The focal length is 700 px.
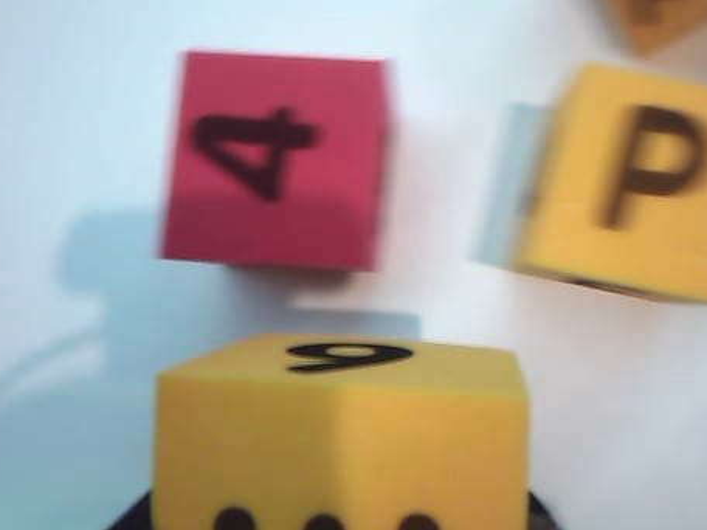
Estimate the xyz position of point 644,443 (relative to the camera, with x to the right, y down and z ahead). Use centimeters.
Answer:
(8.7, 5.3, 20.7)

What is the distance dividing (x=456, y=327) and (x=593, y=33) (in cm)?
9.9

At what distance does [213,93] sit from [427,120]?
72 millimetres

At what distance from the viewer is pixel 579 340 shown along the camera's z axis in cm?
20.9

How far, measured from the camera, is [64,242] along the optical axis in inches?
8.89

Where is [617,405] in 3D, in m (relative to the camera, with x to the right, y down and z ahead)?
(0.079, 0.042, 0.208)

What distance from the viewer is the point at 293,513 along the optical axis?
0.301ft

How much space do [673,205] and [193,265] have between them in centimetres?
13.9

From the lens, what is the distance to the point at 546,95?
0.210 m

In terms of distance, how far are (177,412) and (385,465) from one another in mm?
27

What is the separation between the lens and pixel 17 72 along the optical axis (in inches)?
8.98

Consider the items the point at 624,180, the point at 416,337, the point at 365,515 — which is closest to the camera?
the point at 365,515

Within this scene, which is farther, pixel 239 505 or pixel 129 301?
pixel 129 301

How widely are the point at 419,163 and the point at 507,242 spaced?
0.036 metres

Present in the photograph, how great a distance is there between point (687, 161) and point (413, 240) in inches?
3.29

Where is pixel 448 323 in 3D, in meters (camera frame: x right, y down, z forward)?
(0.029, 0.018, 0.213)

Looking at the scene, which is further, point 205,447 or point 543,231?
point 543,231

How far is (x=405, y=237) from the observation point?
0.704 ft

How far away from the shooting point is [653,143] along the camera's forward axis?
0.158m

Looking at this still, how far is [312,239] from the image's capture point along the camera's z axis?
166mm

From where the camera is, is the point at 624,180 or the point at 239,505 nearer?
the point at 239,505

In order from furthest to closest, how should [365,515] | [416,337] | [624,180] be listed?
[416,337]
[624,180]
[365,515]

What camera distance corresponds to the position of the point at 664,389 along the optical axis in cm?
20.6
